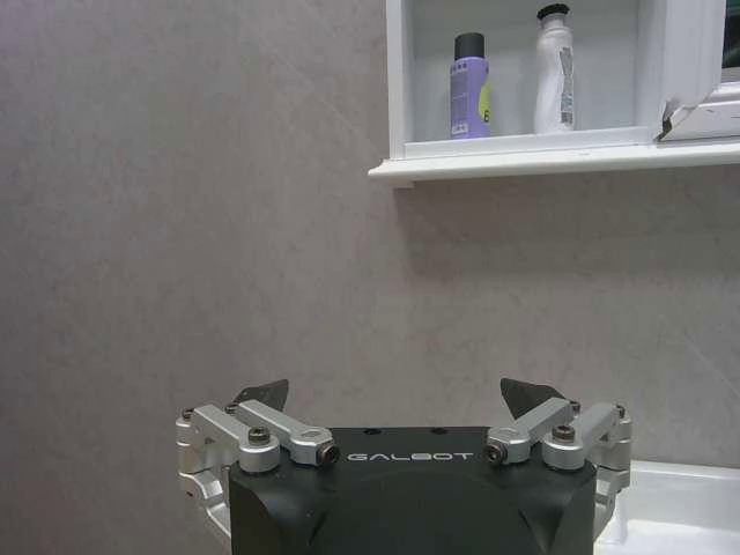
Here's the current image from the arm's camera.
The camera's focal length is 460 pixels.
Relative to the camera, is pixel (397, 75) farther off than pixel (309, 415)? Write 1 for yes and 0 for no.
0
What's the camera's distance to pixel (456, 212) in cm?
Roughly 60.4 centimetres
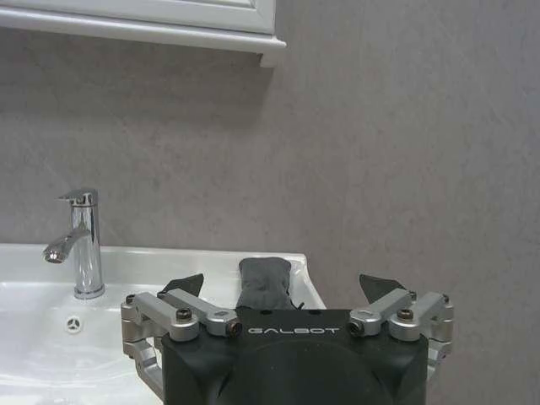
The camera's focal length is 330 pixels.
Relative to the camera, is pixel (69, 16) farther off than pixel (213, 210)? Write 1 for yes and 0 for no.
0
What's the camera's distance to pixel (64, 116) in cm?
Roughly 58.9 centimetres
